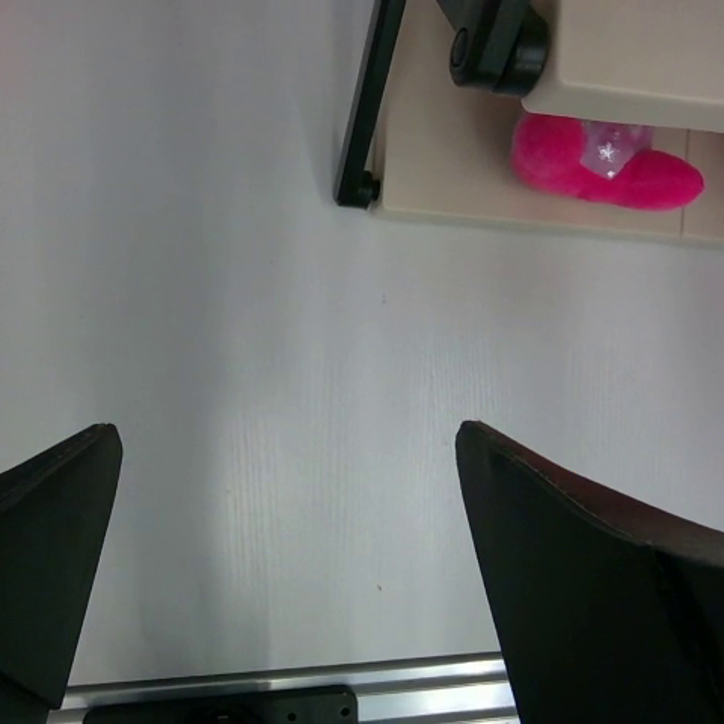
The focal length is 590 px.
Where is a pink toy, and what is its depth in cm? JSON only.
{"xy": [567, 157], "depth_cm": 34.9}
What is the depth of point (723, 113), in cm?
21.3
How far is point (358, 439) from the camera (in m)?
0.435
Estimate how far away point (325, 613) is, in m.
0.438
